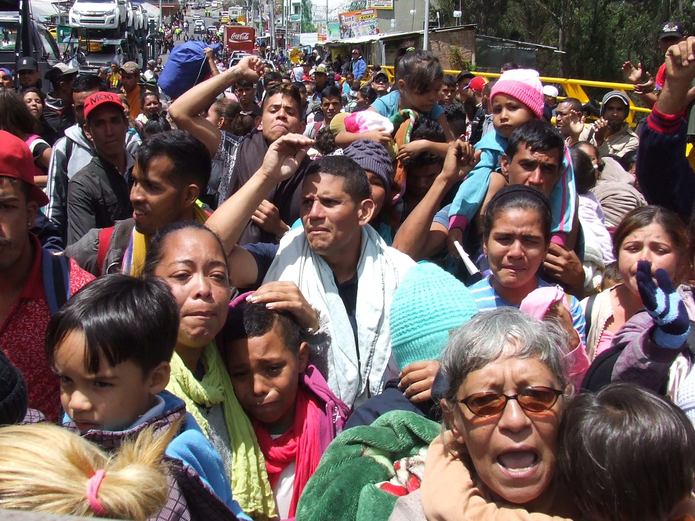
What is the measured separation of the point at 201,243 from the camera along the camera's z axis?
7.03ft

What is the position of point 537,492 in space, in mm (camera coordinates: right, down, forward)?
(439, 536, 1554)

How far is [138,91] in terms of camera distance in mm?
8664

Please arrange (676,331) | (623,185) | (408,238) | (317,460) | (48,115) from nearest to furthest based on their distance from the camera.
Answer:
1. (676,331)
2. (317,460)
3. (408,238)
4. (623,185)
5. (48,115)

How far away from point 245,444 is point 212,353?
0.31m

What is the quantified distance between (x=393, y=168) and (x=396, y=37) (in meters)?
23.5

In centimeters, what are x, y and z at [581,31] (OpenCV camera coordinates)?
(1031, -1009, 3051)

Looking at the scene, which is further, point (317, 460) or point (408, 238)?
point (408, 238)

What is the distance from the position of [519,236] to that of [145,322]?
58.6 inches

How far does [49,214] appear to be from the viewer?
387 centimetres

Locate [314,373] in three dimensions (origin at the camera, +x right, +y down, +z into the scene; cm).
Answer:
(-12, 41, 239)

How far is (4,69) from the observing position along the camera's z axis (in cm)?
1007

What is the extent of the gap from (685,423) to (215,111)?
16.2ft

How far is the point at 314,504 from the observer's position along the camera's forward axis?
5.85 feet

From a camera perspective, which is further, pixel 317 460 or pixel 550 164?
pixel 550 164

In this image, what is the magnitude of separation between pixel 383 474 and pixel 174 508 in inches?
24.0

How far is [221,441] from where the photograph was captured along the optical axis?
6.62 ft

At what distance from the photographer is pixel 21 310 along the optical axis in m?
2.14

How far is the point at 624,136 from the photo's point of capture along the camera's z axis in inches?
294

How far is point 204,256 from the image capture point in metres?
2.12

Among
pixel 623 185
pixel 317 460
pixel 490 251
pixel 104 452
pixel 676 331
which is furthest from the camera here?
pixel 623 185

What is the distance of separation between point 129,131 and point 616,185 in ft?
11.9

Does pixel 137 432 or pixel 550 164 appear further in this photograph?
pixel 550 164
